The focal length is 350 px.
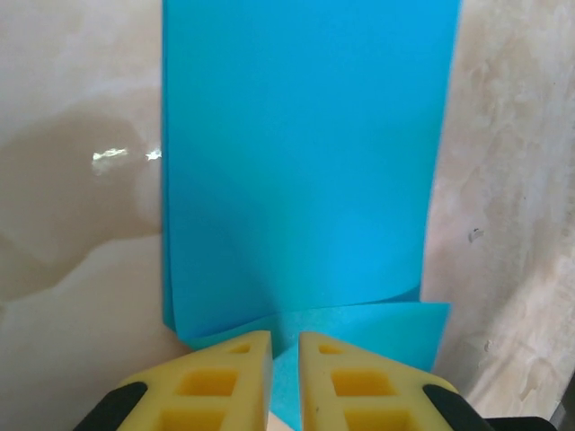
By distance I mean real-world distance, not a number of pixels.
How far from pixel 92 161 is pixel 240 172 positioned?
31 millimetres

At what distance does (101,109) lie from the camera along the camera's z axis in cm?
6.3

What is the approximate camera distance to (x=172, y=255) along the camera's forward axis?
2.98 inches

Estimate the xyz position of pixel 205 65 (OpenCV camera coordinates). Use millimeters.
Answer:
(-16, -32, 74)

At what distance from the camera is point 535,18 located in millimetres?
167

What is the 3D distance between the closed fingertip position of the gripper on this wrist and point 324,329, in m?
0.02

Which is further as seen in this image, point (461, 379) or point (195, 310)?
point (461, 379)

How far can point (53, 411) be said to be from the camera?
6.6cm

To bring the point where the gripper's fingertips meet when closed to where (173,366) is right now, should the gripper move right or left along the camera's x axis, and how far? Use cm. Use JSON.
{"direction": "left", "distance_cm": 2.2}

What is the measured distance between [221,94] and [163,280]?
0.138ft

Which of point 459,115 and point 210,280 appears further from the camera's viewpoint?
point 459,115

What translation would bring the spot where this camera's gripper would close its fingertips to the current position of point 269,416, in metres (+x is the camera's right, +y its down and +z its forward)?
(-0.004, 0.021, 0.005)

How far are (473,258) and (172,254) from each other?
0.466 ft

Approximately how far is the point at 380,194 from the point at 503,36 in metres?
0.10

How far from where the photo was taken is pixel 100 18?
61 millimetres

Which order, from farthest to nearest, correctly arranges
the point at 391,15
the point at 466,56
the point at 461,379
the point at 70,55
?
1. the point at 461,379
2. the point at 466,56
3. the point at 391,15
4. the point at 70,55

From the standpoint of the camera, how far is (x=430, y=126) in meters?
0.12

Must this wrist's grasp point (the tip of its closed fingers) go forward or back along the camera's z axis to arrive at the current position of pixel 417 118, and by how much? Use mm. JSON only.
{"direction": "forward", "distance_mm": 26}

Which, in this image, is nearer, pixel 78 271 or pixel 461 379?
pixel 78 271

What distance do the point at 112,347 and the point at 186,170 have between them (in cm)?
3.9

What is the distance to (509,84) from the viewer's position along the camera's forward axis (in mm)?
160

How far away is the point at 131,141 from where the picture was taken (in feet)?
0.22

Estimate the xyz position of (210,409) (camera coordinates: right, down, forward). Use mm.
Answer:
(-12, 31, 58)

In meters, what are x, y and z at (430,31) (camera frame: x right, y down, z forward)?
(0.050, -0.063, 0.117)

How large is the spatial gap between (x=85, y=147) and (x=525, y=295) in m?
0.24

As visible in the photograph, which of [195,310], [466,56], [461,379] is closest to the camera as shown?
[195,310]

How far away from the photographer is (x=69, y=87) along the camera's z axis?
0.06m
